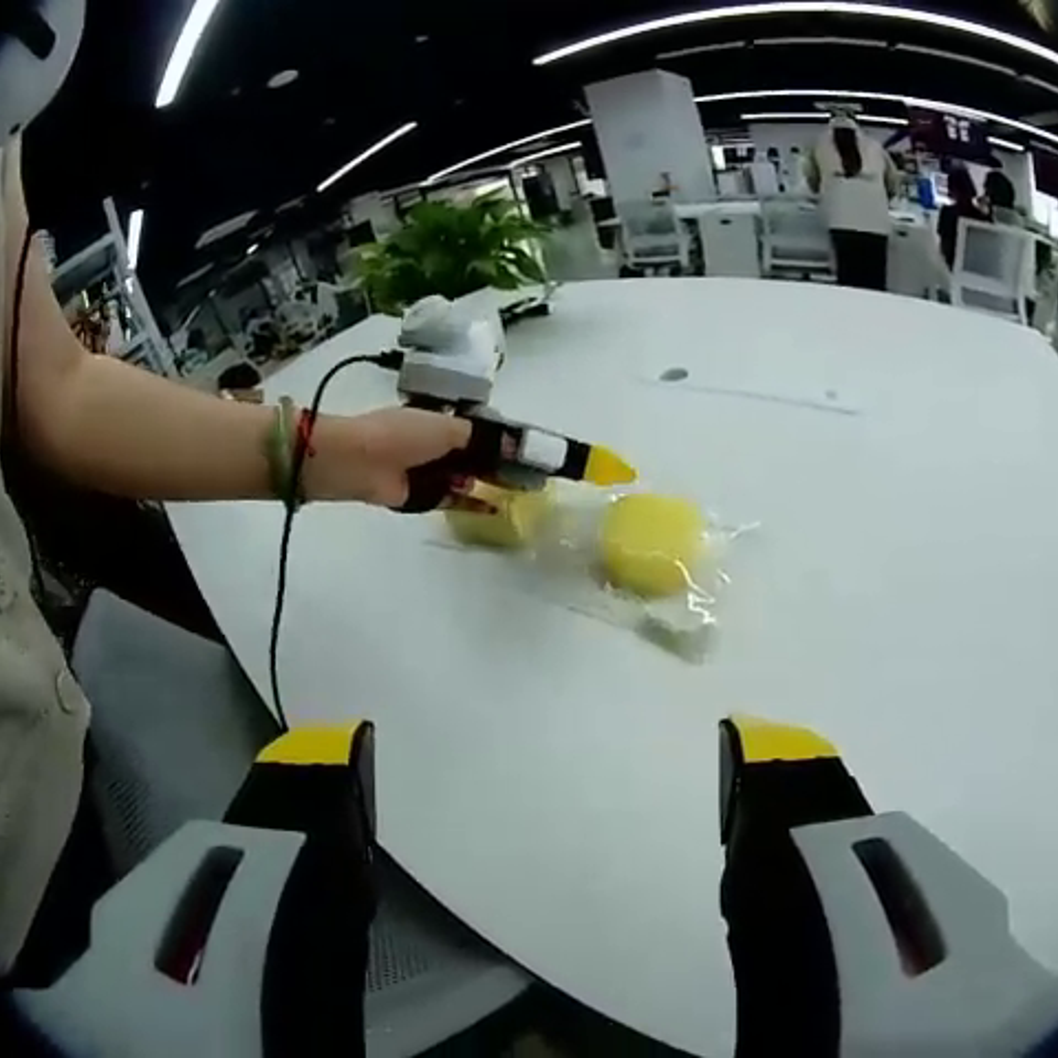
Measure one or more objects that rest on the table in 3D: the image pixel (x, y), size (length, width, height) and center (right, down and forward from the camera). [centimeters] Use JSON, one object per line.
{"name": "yellow round object", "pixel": [651, 545], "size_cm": [7.4, 7.2, 4.2], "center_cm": [9.0, 1.7, 33.4]}

